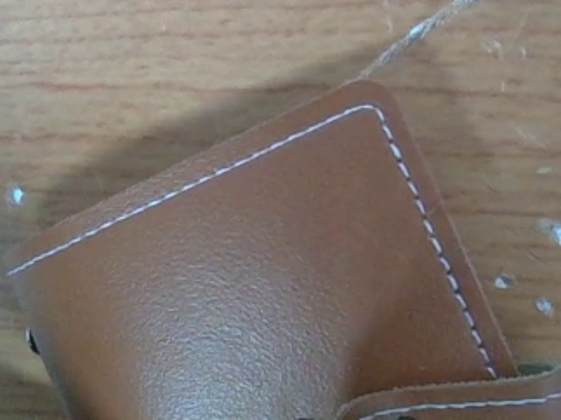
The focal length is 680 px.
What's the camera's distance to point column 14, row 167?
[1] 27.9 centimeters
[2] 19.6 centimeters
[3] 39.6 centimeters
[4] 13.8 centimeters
[4]
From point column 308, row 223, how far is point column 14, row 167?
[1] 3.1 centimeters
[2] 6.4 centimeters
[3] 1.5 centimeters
[2]
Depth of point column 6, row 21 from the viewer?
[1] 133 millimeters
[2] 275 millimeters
[1]
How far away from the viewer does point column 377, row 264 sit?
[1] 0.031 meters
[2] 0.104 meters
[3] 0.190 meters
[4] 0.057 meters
[2]
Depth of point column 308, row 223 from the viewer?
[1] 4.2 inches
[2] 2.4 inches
[1]
